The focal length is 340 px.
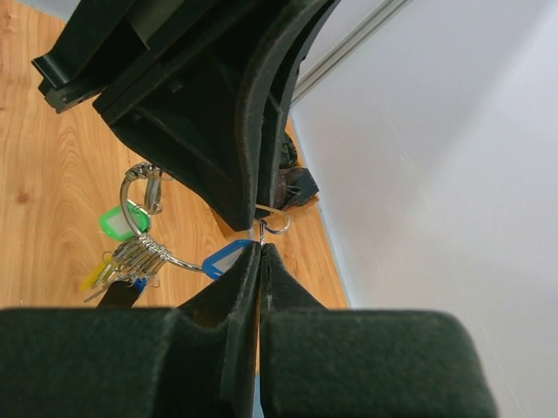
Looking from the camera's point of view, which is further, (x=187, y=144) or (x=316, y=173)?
(x=316, y=173)

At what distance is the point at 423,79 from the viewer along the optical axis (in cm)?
70.8

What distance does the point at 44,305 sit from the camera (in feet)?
1.239

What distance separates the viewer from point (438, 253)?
2.142ft

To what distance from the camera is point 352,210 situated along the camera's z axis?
799mm

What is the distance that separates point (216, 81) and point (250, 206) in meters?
0.060

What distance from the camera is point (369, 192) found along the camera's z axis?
77.2 centimetres

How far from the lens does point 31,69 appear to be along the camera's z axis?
1.620 ft

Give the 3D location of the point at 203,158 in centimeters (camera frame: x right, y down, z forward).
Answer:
(-3.0, -2.0, 14.0)

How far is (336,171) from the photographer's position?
0.840 m

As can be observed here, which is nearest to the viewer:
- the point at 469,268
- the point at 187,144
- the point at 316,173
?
the point at 187,144

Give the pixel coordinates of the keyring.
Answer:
(137, 232)

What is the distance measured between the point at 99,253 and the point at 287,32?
43.9cm

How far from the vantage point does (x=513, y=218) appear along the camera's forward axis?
1.884 ft

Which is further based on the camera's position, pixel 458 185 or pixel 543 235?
pixel 458 185

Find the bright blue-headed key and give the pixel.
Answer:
(225, 259)

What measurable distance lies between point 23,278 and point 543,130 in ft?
2.549

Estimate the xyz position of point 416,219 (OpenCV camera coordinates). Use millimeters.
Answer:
(286, 27, 690)

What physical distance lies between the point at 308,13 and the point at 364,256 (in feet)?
2.371
